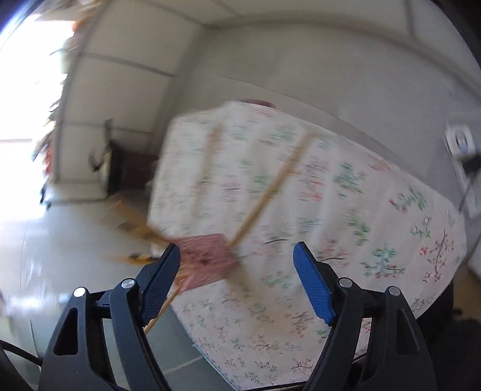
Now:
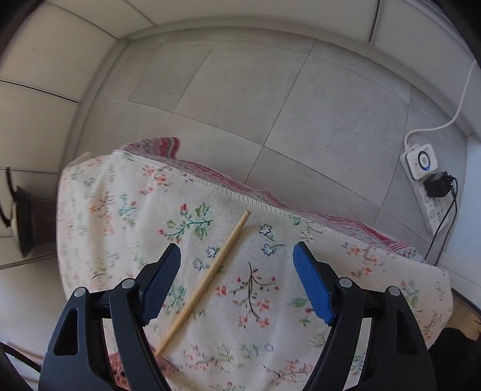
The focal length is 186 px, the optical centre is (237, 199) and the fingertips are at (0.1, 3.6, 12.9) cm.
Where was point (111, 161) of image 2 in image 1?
[227, 107]
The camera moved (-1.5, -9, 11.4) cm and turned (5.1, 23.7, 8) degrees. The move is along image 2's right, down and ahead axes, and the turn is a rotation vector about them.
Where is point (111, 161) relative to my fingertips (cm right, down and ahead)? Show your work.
In image 1: (227, 107)
Lens distortion: too large to triangulate
Estimated depth ≈ 19.4 cm
Right of the camera ≈ -16.2 cm
Down from the camera ≈ -4.8 cm
Offset = (right, down, depth) - fingertips = (-16.2, -4.8, 19.4) - (0.1, 3.6, 12.9) = (-16.3, -8.4, 6.5) cm
If I closed now, would that point be between the fingertips? no
